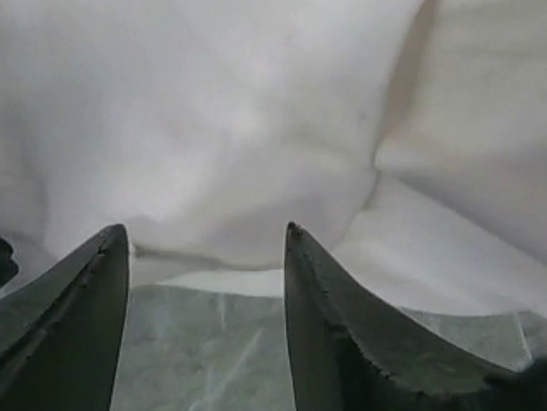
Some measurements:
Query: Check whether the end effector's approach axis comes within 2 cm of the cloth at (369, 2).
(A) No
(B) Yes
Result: A
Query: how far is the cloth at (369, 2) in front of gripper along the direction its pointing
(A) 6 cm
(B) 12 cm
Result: A
